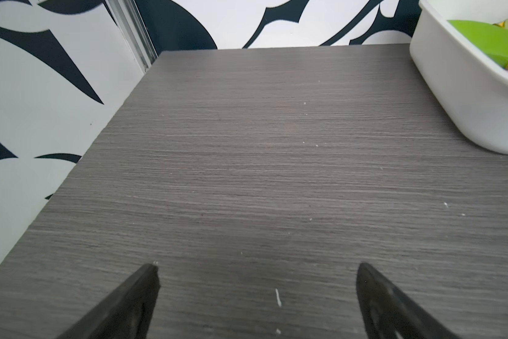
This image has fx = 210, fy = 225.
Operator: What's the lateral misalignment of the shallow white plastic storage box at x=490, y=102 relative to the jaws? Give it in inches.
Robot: 7.9in to the right
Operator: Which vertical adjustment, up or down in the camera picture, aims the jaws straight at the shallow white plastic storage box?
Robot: up
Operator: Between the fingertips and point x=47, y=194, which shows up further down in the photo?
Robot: the fingertips
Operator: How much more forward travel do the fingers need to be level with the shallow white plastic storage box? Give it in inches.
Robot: roughly 4.4in
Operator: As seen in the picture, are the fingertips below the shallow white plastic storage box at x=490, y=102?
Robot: yes
